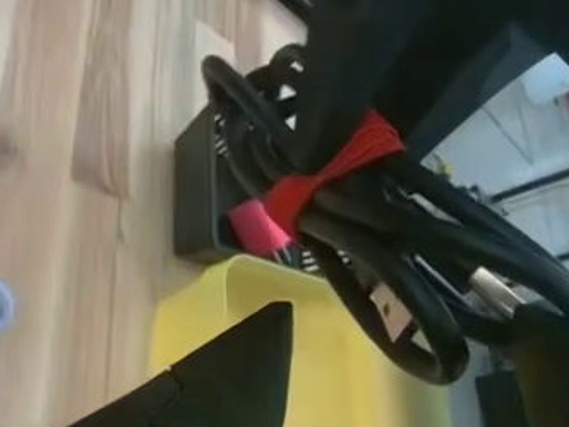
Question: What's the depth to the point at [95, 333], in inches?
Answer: 12.2 inches

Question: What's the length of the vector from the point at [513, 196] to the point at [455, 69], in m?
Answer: 3.655 metres

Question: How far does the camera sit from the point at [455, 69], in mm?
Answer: 125 millimetres

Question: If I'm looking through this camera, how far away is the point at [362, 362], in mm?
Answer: 487 millimetres

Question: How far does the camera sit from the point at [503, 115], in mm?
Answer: 3746 millimetres

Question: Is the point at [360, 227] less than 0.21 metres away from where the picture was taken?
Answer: Yes

